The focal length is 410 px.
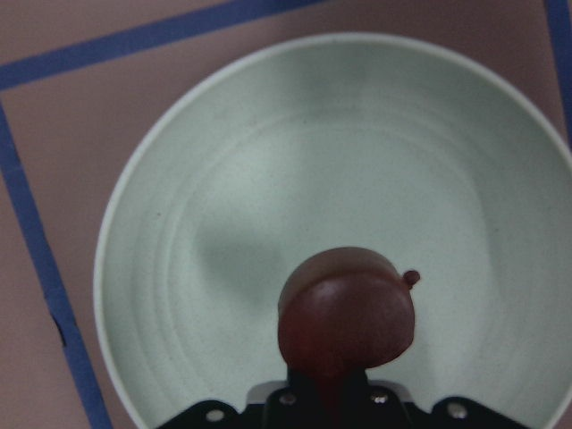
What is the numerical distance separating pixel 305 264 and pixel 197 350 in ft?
0.242

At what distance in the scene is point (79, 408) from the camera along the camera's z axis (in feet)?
0.629

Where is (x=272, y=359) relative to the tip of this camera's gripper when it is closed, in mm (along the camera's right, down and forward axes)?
(-20, 7, 26)

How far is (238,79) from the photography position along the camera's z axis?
0.152 m

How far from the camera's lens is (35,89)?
0.172 meters

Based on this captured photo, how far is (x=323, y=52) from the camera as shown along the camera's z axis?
0.495 feet

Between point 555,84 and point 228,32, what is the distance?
0.462ft

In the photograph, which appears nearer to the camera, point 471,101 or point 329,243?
point 471,101

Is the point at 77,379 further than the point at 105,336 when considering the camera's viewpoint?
Yes

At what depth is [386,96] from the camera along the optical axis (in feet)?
0.549

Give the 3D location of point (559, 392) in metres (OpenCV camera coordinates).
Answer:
(0.111, 0.074, 0.170)

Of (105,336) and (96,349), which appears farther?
(96,349)

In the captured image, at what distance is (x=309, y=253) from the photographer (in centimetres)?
18.1

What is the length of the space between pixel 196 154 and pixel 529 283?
0.498 feet

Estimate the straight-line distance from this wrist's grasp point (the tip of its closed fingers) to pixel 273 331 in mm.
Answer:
31

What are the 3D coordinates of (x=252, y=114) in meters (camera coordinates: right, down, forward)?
(-0.015, -0.040, 0.166)

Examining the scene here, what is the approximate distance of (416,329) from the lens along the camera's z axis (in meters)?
0.186

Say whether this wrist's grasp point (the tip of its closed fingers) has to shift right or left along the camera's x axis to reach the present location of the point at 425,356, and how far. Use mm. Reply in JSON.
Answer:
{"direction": "right", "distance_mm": 50}

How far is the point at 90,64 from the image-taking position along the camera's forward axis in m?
0.172

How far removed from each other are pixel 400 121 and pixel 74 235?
0.149m

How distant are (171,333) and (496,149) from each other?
0.157m

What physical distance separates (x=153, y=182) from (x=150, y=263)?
3.5cm

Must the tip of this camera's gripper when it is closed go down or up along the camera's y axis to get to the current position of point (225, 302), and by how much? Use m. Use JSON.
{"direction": "up", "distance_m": 0.019}

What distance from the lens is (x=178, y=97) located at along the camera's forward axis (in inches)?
6.84

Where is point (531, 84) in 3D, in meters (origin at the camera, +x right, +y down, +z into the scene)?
(0.103, -0.055, 0.176)
